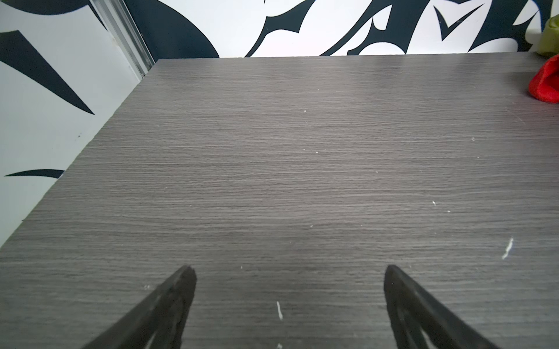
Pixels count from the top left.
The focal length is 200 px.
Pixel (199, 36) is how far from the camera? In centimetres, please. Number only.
39.7
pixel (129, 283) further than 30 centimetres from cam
no
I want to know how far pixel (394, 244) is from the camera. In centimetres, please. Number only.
16.2
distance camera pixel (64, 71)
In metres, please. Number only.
0.289
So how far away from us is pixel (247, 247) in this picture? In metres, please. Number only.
0.164
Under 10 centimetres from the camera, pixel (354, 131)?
no
